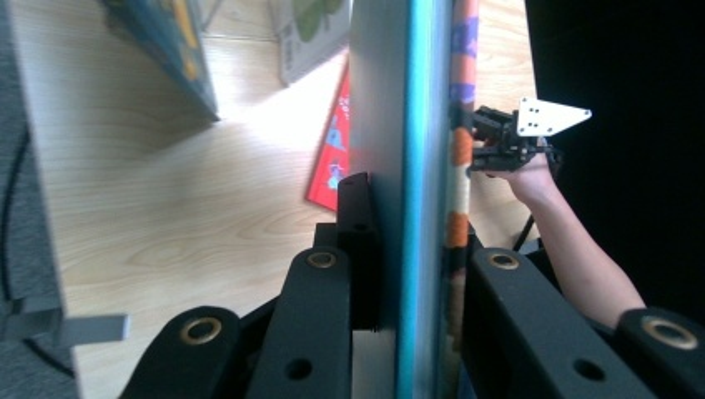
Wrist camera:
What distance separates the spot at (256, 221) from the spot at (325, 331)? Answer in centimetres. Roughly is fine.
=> 34
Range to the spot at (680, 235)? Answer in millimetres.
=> 846
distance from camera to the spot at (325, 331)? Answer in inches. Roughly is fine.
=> 2
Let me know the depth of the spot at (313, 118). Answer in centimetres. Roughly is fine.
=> 42
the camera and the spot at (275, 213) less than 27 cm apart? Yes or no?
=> no
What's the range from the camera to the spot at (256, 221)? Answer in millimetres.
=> 377
